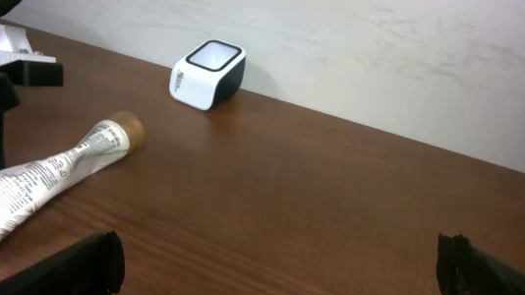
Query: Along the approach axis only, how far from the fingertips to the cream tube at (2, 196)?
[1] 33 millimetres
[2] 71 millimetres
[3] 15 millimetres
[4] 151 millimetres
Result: [4] 151 millimetres
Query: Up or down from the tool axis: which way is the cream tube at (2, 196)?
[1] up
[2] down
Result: [2] down
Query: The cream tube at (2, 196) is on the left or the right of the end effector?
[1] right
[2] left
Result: [2] left
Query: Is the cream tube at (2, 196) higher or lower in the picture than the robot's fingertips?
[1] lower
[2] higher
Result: [2] higher
